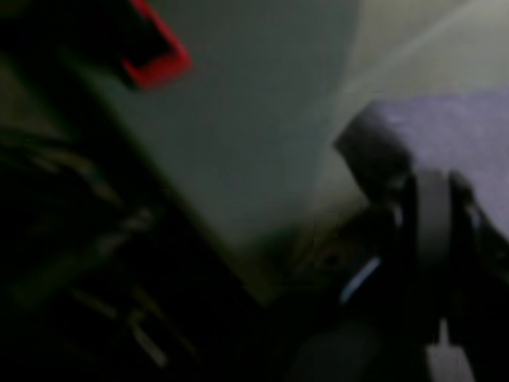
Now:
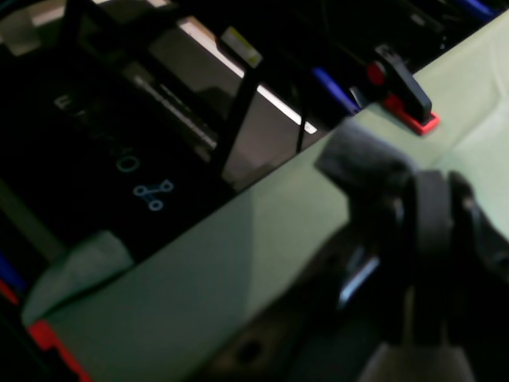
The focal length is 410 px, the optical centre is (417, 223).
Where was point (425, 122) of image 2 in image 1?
out of view
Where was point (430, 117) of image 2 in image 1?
out of view
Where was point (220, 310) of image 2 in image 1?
[326, 18]
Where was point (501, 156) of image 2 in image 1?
out of view
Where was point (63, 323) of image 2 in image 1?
out of view
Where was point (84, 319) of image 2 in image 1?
out of view
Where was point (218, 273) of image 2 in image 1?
out of view
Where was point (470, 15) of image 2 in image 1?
out of view
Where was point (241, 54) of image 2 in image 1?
out of view
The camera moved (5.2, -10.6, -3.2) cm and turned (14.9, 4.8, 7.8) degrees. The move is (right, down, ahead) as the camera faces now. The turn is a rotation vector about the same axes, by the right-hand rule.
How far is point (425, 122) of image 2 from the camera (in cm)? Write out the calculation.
Match in image 1: out of view, so can't triangulate
Estimated depth ≈ 40.9 cm
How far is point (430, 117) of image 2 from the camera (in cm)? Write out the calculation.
Match in image 1: out of view, so can't triangulate
Estimated depth ≈ 41.5 cm
